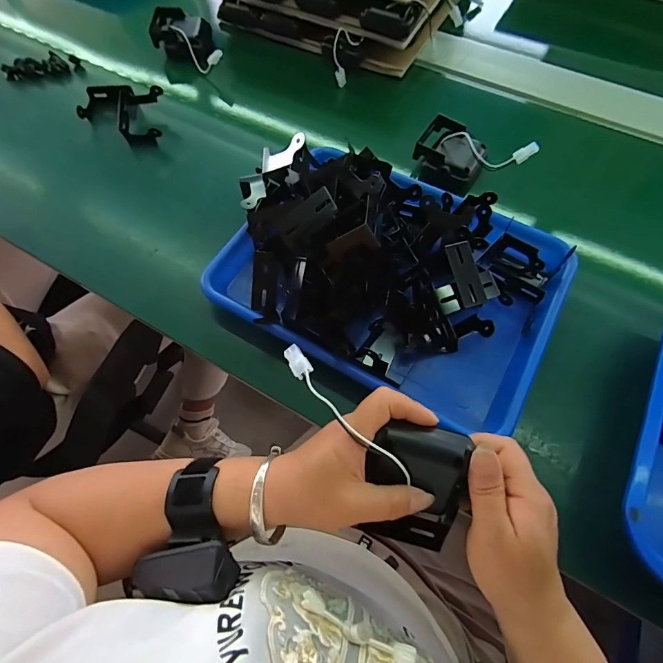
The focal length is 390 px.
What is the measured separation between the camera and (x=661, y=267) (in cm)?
116.1

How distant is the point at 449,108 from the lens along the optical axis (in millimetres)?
1314

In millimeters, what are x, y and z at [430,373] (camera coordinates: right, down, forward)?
(98, 42, 382)

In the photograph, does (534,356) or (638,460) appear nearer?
(638,460)

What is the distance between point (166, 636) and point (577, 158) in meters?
1.689

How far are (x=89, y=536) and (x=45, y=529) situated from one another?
0.102 ft

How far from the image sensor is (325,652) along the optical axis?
8.79 inches

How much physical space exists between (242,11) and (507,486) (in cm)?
75.7

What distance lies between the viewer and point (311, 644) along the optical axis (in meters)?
0.223

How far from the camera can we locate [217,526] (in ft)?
0.891

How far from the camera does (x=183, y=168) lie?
52.2 cm

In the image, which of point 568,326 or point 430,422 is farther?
point 568,326

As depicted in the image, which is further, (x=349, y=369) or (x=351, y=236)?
(x=349, y=369)

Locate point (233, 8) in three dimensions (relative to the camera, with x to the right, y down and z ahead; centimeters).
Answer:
(-15.8, -51.7, 62.0)

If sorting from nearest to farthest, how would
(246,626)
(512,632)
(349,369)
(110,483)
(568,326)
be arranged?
(246,626) → (512,632) → (110,483) → (349,369) → (568,326)

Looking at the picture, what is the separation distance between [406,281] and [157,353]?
1.587ft

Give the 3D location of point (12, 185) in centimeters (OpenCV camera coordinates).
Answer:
(-41.1, -18.8, 49.9)

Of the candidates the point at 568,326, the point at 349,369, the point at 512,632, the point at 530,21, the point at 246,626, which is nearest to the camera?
the point at 246,626

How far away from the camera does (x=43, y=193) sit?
0.492 m

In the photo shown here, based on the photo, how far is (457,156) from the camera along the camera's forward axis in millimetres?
490

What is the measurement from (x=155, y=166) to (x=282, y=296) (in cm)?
28.8

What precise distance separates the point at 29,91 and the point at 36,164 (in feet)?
0.623

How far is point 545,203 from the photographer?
4.926ft
